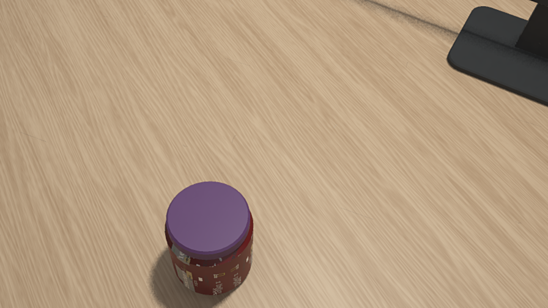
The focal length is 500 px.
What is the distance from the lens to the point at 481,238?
56.8cm

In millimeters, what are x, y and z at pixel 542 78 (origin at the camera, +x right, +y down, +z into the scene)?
(389, -110, 719)

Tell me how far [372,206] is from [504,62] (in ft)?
1.102

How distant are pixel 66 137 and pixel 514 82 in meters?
0.618

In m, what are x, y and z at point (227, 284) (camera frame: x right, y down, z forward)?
(-0.046, 0.130, 0.495)

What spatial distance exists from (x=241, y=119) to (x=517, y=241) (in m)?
0.365

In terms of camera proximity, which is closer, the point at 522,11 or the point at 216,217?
the point at 216,217

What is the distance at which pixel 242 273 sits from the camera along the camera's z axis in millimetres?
501

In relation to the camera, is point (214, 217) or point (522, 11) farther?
point (522, 11)

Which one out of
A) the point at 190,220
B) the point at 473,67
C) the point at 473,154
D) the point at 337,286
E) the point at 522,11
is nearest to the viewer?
the point at 190,220

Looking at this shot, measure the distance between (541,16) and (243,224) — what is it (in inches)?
21.55

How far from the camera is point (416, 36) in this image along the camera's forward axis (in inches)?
30.66

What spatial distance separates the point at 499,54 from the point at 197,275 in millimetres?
562

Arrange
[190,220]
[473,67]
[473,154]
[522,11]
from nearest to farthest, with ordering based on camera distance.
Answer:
[190,220]
[473,154]
[473,67]
[522,11]

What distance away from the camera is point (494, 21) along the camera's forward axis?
795 millimetres

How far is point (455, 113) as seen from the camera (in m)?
0.683

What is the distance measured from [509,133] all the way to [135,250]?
50.2cm

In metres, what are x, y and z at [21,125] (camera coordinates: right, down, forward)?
(-0.324, -0.036, 0.635)

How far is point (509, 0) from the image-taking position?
848mm

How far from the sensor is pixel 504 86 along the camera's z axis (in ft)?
2.335

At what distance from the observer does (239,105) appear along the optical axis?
2.210 ft

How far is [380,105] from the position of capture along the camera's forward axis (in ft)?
2.250

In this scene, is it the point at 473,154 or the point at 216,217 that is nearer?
the point at 216,217
